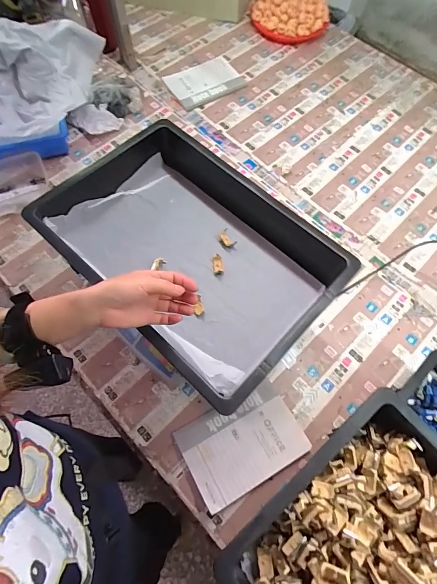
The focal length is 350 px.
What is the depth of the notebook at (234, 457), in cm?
60.8
